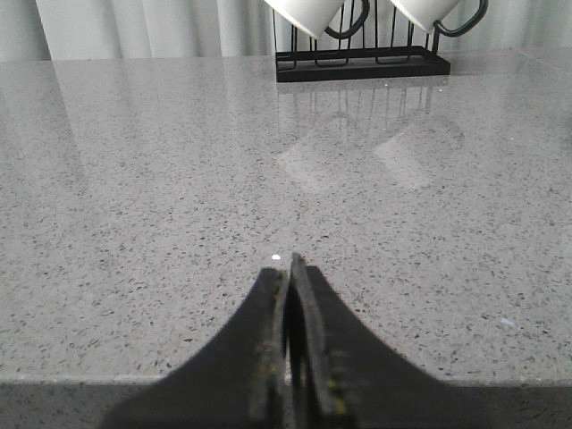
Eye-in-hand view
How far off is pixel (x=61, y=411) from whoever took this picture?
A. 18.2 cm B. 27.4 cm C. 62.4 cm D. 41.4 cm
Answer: A.
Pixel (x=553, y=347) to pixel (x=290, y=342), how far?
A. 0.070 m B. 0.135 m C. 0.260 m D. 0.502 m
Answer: B.
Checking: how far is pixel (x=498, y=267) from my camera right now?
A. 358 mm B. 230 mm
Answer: B.
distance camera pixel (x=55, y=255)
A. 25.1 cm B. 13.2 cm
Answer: A.
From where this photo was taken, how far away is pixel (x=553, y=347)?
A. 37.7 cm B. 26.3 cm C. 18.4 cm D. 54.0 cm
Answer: C.
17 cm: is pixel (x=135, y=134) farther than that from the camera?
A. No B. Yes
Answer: B.
